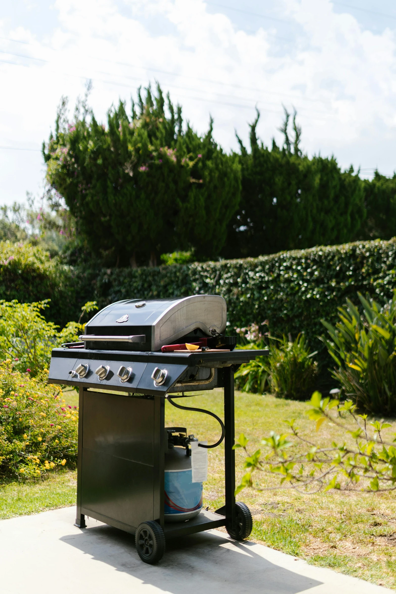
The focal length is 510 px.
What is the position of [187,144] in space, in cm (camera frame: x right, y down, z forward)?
(-30, -423, 1412)

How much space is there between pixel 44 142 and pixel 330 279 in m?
9.82

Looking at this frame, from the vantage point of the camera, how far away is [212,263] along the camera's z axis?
10523mm

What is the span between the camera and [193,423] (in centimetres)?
680

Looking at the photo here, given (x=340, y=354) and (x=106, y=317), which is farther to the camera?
(x=340, y=354)

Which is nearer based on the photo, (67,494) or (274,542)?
(274,542)

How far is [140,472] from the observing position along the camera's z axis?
291 cm

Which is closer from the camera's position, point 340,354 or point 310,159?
point 340,354

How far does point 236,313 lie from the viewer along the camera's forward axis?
9.88 metres

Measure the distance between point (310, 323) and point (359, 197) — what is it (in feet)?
38.7

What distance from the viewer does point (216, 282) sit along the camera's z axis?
34.1 feet

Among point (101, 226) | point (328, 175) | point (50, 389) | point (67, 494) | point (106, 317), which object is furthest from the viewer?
point (328, 175)

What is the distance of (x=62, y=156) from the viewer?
13539mm

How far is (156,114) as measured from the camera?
47.9ft

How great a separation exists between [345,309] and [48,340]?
15.1 ft

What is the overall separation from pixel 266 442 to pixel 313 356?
7291 millimetres

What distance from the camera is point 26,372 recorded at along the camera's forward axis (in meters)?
5.95

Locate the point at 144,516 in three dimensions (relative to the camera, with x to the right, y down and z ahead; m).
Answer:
(-0.30, 1.24, 2.87)

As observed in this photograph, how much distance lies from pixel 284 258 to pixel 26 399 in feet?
18.2

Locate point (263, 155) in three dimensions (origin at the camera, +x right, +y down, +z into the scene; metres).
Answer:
(2.19, -4.76, 17.05)

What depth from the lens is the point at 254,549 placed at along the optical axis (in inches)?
119

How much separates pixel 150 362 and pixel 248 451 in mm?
2802

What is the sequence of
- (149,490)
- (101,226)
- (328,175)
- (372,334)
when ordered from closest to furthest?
(149,490) → (372,334) → (101,226) → (328,175)
